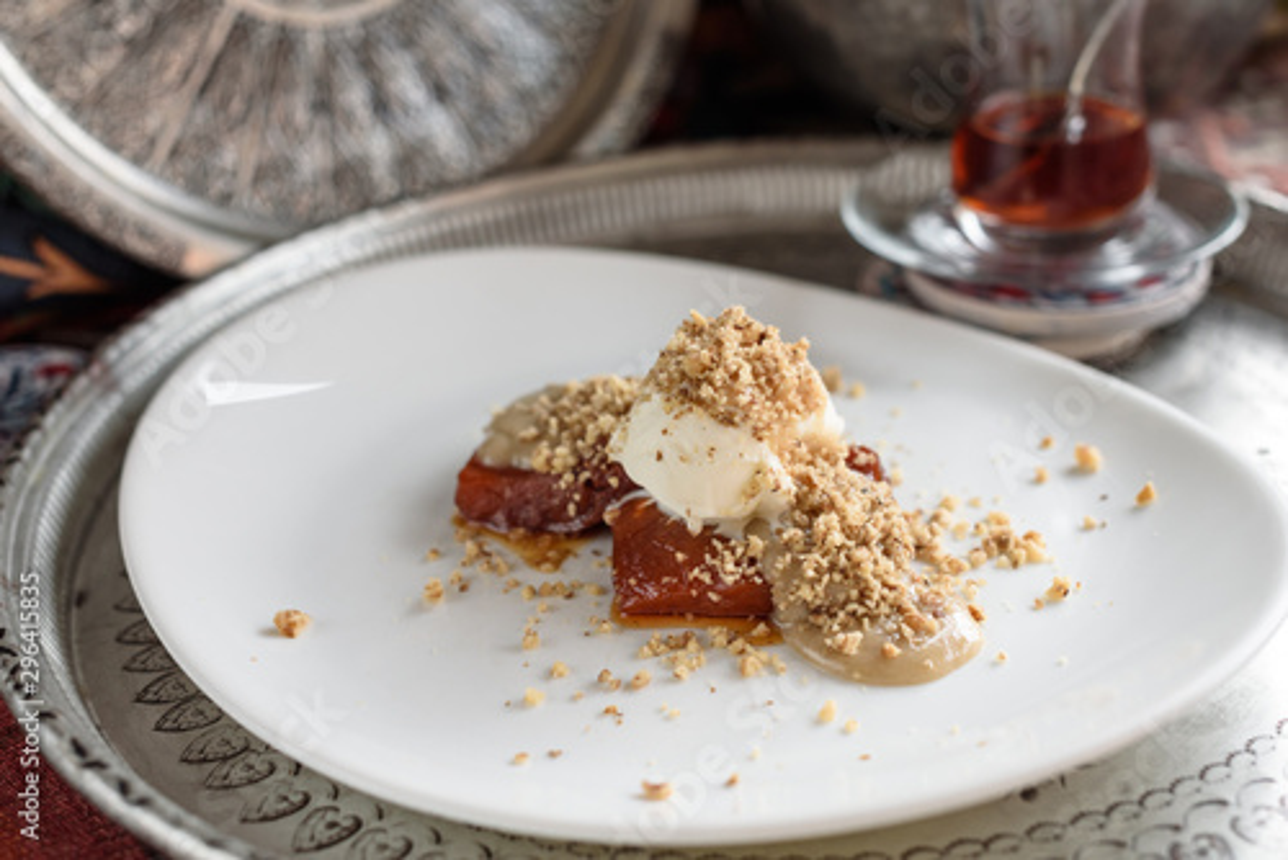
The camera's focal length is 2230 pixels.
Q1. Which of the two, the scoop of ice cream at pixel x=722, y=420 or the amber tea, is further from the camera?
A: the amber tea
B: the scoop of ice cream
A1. A

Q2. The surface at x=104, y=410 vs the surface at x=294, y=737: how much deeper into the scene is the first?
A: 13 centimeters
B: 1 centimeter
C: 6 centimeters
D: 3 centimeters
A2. A

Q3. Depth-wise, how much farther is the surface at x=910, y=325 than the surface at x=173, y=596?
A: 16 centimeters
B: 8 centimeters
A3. B

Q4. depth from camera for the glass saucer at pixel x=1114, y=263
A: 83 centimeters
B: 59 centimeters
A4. B

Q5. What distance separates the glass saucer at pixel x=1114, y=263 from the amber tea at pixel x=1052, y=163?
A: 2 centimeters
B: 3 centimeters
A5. B

